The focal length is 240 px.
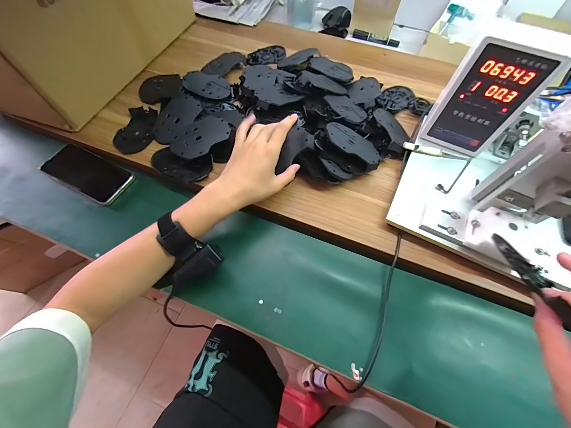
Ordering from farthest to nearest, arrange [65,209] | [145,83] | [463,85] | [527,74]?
[145,83], [65,209], [463,85], [527,74]

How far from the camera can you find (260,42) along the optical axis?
2.373 ft

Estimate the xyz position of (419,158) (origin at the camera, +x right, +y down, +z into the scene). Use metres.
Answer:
(0.243, -0.102, 0.445)

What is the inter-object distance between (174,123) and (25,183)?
31.0 cm

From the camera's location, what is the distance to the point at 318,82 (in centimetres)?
52.1

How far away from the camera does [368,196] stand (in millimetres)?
435

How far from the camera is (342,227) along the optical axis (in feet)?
1.330

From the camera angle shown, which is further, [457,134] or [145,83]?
[145,83]

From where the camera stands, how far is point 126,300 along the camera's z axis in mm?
344

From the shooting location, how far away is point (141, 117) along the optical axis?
50.9 centimetres

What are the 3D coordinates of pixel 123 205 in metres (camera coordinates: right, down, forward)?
(-0.302, -0.016, 0.456)

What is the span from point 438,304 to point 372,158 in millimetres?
262

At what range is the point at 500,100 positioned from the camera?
36.7 cm

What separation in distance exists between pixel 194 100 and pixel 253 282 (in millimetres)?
389

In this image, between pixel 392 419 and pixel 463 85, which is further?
pixel 392 419

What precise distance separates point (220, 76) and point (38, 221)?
1.477 feet

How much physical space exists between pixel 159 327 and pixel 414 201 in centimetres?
106.7

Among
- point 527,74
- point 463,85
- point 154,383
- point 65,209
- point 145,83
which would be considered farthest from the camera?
point 154,383

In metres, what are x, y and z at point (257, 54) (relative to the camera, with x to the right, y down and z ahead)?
(-0.073, -0.412, 0.634)

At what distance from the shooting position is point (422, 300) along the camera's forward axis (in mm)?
399

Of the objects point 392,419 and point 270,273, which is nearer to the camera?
point 270,273

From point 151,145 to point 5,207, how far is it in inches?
11.45

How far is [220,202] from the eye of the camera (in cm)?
34.3
